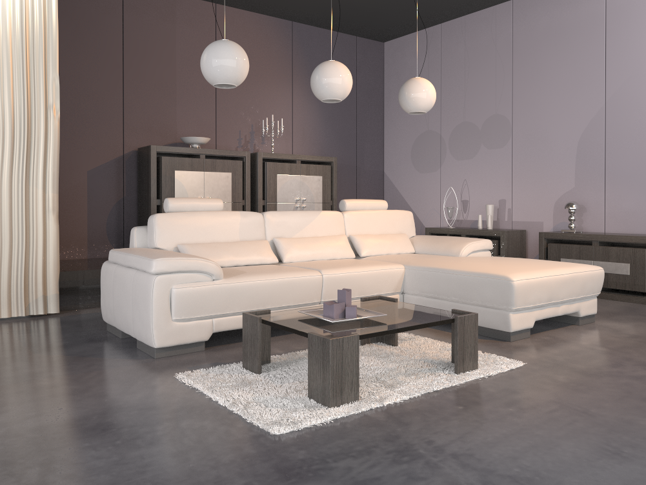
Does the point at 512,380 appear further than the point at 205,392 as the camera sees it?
Yes

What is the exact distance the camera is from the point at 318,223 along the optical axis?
439 cm

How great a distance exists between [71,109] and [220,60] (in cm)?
253

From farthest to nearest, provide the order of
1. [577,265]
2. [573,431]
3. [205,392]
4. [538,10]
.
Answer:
[538,10] > [577,265] > [205,392] > [573,431]

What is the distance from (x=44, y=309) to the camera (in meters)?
4.17

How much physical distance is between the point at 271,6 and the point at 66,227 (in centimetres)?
318

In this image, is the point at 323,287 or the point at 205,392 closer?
the point at 205,392

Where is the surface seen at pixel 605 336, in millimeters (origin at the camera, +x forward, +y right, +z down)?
(3538, 1728, 575)

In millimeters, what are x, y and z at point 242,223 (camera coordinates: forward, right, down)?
(4005, -565, -137)

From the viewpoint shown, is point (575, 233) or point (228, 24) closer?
point (575, 233)

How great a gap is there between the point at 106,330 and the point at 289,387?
67.0 inches

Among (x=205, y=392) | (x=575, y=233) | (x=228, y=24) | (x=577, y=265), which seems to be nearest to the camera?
(x=205, y=392)

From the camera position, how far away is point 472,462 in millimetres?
1820

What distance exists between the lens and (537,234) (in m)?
5.88

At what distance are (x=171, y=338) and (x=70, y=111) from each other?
3.22 meters

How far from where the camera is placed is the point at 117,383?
2620 mm

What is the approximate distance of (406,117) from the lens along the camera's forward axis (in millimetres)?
7294

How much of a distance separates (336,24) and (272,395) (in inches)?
216

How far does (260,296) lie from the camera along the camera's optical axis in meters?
3.33

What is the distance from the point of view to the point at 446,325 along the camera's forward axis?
3857mm

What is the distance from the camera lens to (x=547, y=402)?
236 centimetres

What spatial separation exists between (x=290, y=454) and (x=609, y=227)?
445 cm

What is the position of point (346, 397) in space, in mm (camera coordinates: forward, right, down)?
(2313, 95, 615)
